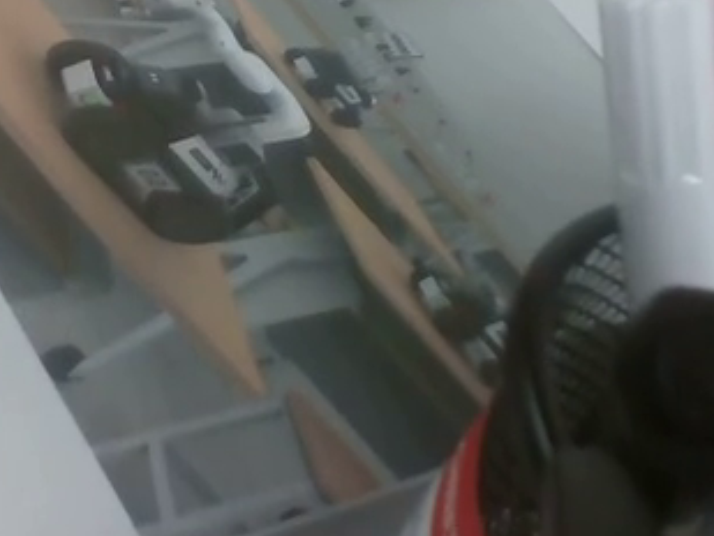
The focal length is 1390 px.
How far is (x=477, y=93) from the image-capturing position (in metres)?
0.350

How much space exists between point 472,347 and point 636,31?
124mm

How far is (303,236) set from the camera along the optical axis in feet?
0.954

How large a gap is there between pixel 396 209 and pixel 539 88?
7.4 cm

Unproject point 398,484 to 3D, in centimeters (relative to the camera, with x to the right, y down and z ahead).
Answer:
(0.8, 3.9, 25.3)

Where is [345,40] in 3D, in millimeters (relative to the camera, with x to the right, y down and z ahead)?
(-3, -56, 346)

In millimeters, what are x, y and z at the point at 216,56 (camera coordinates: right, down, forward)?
(-33, -49, 323)

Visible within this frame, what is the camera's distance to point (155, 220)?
0.915 feet

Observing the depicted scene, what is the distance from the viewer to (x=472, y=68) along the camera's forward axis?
0.357m

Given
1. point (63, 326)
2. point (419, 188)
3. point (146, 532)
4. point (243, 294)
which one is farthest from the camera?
point (419, 188)

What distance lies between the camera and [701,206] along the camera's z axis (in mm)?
179

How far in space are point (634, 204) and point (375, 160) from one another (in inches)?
5.51

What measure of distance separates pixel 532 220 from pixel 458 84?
0.047 m

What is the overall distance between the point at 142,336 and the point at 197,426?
0.022m

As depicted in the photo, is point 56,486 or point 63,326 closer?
point 56,486

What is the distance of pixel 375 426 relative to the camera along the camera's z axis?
26.1 cm

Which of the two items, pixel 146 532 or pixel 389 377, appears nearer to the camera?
pixel 146 532

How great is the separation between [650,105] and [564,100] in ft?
0.624

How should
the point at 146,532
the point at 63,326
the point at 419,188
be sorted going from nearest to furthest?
the point at 146,532
the point at 63,326
the point at 419,188

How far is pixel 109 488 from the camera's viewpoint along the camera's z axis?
0.761 feet

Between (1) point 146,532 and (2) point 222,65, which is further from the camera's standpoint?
(2) point 222,65

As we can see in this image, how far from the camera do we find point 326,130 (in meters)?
0.318

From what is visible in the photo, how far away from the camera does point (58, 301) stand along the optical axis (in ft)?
0.841
